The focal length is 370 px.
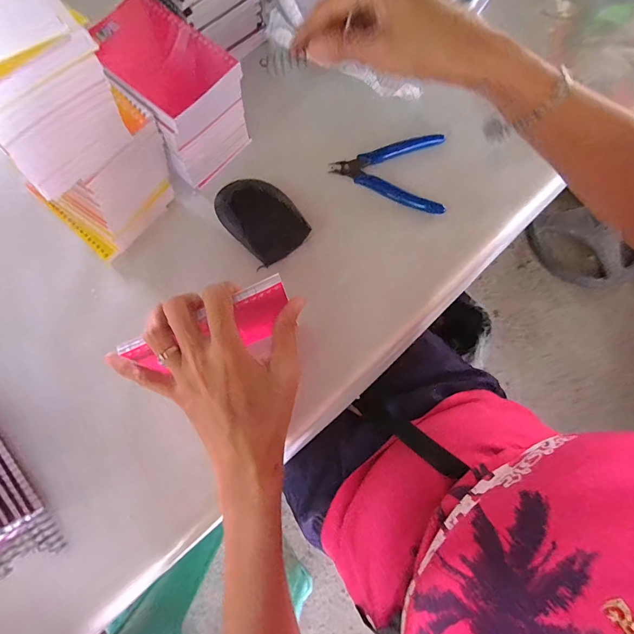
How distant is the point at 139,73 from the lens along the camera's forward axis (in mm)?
310

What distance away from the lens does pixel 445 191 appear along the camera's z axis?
36.8 cm

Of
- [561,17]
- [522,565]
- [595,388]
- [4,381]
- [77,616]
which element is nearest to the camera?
[522,565]

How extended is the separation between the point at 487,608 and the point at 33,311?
0.443m

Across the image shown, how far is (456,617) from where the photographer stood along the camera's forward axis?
0.217 metres

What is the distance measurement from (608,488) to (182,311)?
0.934ft

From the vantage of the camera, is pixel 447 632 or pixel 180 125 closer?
pixel 447 632

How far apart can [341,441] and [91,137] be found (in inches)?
15.92

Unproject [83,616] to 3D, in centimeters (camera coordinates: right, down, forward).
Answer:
(-18.6, 24.0, 29.3)

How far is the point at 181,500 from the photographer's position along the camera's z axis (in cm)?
33.3

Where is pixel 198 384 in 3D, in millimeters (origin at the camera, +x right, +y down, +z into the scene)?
(-81, 46, 252)

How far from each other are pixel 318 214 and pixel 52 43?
22.4 centimetres

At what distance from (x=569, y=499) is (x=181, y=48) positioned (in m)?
0.449

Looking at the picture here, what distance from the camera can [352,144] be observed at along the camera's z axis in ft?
1.248

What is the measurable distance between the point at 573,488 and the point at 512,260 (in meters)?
1.080

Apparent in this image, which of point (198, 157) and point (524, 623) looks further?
point (198, 157)

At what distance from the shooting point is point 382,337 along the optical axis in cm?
36.1

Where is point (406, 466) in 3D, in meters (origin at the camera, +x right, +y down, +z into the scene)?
(0.094, 0.157, 0.385)

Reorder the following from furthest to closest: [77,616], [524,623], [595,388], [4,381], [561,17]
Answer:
[595,388]
[561,17]
[4,381]
[77,616]
[524,623]

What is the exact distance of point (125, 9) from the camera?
1.080 ft

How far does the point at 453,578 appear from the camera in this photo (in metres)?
0.240

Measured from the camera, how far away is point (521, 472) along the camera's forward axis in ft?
0.880

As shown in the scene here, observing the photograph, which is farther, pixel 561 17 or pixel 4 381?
pixel 561 17
